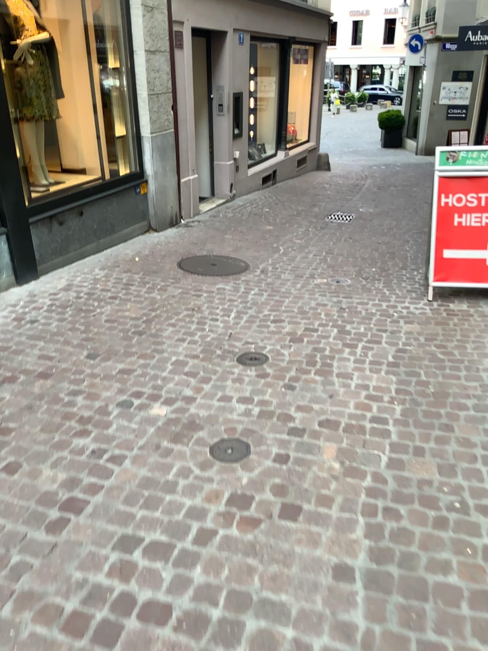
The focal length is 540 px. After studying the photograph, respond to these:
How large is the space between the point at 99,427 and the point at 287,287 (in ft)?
7.86

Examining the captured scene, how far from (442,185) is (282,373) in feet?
7.35

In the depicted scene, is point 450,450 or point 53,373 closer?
point 450,450

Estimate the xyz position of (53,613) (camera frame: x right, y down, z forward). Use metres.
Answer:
(-0.59, 0.92, 1.68)

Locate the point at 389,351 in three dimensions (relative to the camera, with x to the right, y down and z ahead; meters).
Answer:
(0.92, 0.20, 3.38)

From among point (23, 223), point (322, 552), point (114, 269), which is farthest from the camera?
point (114, 269)

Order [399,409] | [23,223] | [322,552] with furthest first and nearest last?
[23,223] > [399,409] > [322,552]

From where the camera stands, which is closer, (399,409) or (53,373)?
(399,409)

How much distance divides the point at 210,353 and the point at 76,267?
211cm

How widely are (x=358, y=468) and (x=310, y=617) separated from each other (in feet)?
2.55

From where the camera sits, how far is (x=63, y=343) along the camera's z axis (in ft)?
11.5

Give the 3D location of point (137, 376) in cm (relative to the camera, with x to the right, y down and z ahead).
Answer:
(-61, 34, 312)

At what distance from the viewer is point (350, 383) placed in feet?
9.90

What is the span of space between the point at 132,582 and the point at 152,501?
403 millimetres

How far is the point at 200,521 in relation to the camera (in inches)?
80.7

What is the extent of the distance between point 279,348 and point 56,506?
1761 millimetres

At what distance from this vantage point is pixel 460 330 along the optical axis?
3.64 metres

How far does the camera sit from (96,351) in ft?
11.2

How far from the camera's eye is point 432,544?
1.93 metres

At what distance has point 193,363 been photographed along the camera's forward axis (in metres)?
3.29

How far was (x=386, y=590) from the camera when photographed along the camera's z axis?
176cm

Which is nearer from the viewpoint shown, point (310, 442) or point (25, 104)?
point (310, 442)

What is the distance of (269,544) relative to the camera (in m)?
1.94
